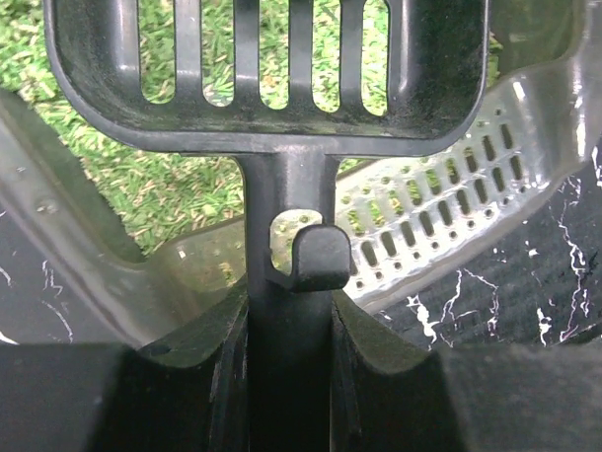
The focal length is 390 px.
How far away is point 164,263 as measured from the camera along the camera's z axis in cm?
15.1

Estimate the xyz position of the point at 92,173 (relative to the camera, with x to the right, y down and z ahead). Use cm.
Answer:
(-10.5, -2.7, 19.2)

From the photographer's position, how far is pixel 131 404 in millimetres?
41

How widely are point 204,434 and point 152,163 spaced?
0.546 ft

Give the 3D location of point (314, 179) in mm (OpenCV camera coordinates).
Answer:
(3, -11, 91)

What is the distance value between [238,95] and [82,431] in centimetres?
9.3

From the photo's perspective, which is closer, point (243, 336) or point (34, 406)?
point (34, 406)

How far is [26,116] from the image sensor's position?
161 mm

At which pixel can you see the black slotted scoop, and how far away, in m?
(280, 140), 0.087 m

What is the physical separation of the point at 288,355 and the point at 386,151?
56mm

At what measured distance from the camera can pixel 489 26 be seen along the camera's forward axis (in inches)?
3.84

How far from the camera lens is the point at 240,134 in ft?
0.277

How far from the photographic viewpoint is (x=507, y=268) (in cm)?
29.3

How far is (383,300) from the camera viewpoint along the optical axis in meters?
0.188

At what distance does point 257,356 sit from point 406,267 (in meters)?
0.101

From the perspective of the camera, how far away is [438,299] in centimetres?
28.6

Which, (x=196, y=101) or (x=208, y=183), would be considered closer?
(x=196, y=101)

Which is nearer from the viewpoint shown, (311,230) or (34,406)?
(34,406)
